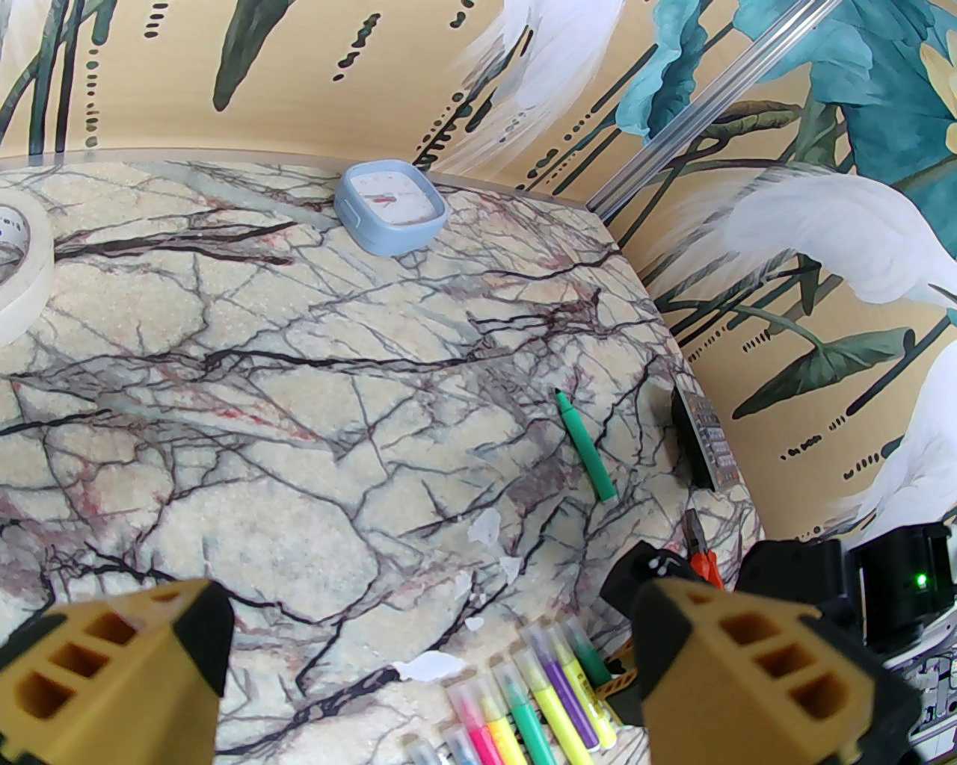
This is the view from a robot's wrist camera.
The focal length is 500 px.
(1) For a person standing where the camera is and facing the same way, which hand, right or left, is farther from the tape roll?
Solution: Right
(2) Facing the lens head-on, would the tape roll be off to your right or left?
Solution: Right
